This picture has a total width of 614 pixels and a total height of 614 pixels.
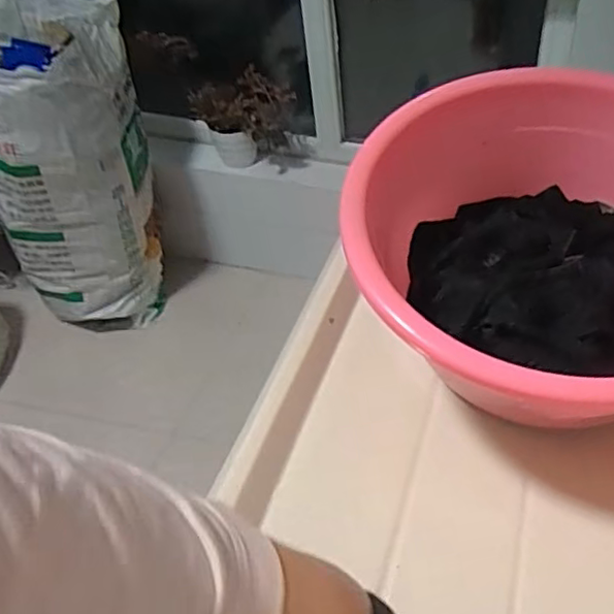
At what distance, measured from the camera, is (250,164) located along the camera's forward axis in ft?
6.127

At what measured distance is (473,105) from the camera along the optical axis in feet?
1.978

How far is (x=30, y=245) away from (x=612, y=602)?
1.599 m

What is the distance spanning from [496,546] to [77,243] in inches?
57.52

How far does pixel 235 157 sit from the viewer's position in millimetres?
1866

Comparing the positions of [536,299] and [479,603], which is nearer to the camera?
[479,603]

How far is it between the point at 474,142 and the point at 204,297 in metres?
1.456

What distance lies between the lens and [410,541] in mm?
490

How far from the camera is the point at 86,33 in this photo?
1556 millimetres

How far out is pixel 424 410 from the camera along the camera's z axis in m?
0.549

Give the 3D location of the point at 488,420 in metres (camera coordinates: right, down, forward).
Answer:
(0.161, 0.100, 0.532)

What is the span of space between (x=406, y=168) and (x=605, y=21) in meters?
0.977

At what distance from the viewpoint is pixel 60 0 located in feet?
5.320

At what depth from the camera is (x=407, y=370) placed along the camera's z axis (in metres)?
0.570

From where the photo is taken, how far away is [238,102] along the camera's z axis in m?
1.671

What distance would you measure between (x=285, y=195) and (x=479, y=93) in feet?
4.170

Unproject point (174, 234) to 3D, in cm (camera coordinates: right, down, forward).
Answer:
(-35.8, -21.5, 206.4)

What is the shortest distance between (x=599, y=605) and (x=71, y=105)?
1377 millimetres

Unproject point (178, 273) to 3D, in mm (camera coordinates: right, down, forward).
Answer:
(-349, -97, 2060)
